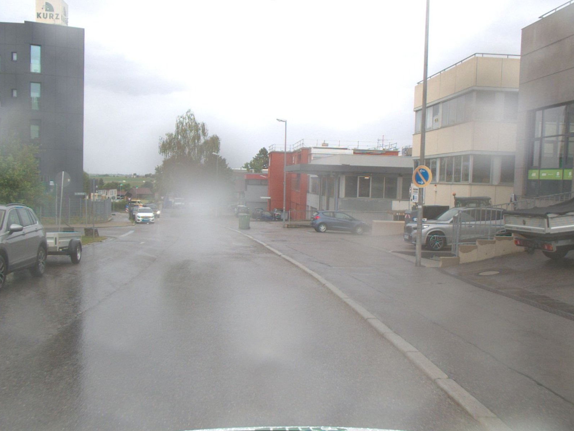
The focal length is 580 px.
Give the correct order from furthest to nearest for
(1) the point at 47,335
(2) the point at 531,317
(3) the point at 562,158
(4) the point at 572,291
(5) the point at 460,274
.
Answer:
(3) the point at 562,158
(5) the point at 460,274
(4) the point at 572,291
(2) the point at 531,317
(1) the point at 47,335

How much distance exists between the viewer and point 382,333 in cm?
748

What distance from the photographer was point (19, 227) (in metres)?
11.7

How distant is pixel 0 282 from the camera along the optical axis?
36.0 feet

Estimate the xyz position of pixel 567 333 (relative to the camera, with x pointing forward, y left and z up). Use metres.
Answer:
(7.42, -3.54, -1.42)

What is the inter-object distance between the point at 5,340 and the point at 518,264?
11.9 metres

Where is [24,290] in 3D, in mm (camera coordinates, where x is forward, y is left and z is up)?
(10946, 5016, -1369)

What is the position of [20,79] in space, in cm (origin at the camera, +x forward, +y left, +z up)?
(6597, 3074, 1490)

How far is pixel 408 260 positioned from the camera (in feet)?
57.8

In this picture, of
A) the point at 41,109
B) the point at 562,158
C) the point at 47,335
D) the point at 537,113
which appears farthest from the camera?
the point at 41,109

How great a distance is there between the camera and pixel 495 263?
49.2ft

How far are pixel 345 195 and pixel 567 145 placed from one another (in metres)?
31.3

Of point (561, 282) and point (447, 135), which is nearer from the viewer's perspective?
point (561, 282)

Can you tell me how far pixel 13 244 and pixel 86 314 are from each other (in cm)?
406

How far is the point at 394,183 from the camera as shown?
5396 centimetres

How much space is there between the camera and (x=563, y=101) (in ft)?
75.4

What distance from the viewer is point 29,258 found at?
12.5 m

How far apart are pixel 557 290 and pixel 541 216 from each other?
8.54ft

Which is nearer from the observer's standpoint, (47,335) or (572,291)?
(47,335)

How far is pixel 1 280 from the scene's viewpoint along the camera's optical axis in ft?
36.2

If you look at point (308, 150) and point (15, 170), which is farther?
point (308, 150)

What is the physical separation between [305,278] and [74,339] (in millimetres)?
7046

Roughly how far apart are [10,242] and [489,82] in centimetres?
2685
